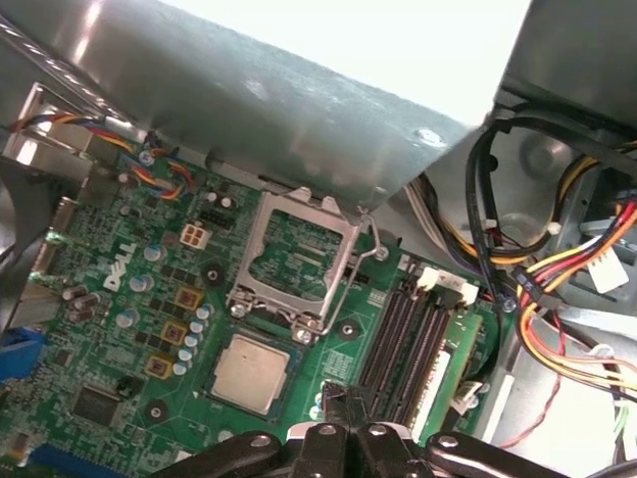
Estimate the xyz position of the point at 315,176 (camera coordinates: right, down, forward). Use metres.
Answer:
(-0.001, -0.026, 0.169)

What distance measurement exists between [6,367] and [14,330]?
0.02 m

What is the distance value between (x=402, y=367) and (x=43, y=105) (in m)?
0.21

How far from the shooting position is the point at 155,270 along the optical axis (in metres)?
0.21

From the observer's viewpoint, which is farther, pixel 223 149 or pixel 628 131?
pixel 628 131

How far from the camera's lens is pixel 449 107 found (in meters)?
0.07

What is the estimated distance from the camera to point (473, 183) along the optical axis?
0.20m

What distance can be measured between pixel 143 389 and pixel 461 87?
0.675ft

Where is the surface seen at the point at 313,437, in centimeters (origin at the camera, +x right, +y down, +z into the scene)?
(-0.1, 5.1, 10.3)

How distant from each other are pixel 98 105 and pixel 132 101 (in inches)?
1.86

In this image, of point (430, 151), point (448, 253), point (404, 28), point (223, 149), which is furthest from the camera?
point (448, 253)

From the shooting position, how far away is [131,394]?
0.663 ft

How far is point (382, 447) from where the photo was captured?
0.325 feet

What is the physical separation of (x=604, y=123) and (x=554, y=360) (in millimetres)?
137

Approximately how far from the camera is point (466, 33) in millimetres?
73

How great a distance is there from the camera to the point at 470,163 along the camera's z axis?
0.629 ft

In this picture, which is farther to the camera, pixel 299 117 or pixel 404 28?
pixel 299 117

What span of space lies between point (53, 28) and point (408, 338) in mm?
189

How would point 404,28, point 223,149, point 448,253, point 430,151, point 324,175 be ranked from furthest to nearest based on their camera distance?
point 448,253, point 223,149, point 324,175, point 430,151, point 404,28

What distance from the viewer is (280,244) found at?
213 mm

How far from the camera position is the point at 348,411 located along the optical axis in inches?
5.22

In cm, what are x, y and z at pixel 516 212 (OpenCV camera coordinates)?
(11.3, -1.5, 22.9)

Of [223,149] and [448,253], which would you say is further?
[448,253]
